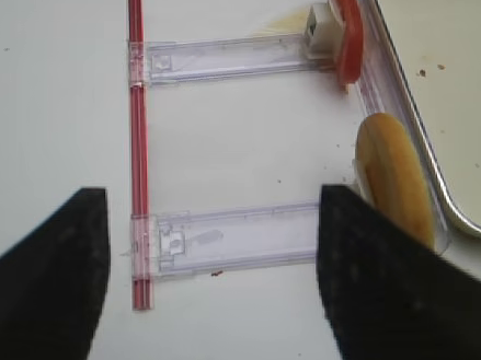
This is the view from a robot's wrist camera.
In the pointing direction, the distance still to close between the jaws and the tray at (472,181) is 182 millimeters.
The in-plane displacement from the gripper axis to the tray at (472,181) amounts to 159 millimeters to the right and 94 millimeters down.
